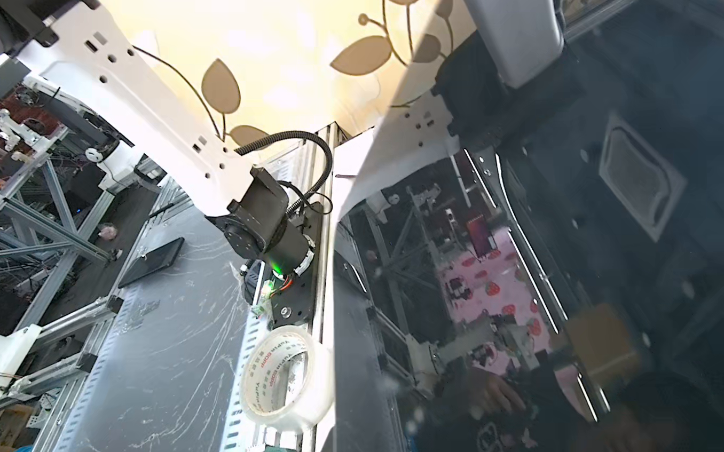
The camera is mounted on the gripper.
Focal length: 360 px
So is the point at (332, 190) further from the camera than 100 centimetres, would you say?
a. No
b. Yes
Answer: a. No
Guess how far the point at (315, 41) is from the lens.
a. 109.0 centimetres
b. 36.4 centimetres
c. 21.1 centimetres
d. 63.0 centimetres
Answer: d. 63.0 centimetres
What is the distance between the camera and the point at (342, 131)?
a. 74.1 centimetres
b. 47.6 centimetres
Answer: a. 74.1 centimetres
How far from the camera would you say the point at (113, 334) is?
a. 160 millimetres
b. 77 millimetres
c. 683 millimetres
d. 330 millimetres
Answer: c. 683 millimetres
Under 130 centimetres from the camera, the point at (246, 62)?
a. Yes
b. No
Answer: a. Yes
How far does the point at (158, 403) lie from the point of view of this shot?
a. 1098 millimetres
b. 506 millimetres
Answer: b. 506 millimetres
